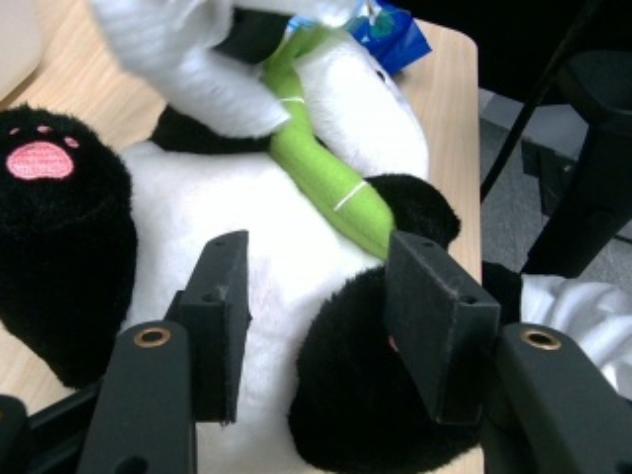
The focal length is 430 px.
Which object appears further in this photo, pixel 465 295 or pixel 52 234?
pixel 52 234

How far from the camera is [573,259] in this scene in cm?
46.8

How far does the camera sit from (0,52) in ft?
0.805

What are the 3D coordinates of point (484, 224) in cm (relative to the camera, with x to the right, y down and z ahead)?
(47.5, -3.7, 125.7)

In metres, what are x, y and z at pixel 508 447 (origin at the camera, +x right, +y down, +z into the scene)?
(0.028, 0.031, 0.065)

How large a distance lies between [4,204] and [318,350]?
0.273 ft

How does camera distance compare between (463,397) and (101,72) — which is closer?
(463,397)

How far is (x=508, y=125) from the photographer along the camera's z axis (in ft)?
4.963

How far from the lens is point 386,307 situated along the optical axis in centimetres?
10.1

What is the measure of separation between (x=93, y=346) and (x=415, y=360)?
9.4cm

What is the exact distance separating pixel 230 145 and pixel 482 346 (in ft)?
0.323

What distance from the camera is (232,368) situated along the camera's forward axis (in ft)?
0.256

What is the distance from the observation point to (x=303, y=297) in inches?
4.87

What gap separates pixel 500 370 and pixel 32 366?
0.199m

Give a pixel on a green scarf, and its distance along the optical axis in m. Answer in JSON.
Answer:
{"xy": [326, 168], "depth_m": 0.138}

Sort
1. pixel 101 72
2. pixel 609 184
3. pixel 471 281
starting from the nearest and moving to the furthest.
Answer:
pixel 471 281
pixel 101 72
pixel 609 184

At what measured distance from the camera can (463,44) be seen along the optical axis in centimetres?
45.2

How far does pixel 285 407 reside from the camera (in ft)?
0.396
